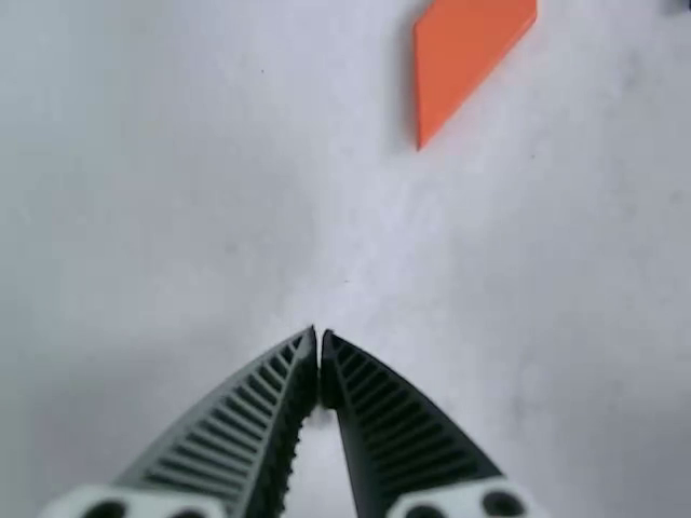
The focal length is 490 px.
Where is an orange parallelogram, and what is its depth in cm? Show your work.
Pixel: (470, 55)
Opposite edges: (415, 19), (483, 79)
Span in the image = √((483 − 415)² + (79 − 19)²) = 91 px
Actual span ≈ 2.5 cm
Distance = focal length × actual span ÷ span in the image = 490 × 2.5 ÷ 91 = 13.5 cm
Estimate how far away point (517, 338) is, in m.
0.149
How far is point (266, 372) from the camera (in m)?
0.106
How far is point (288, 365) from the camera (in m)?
0.110
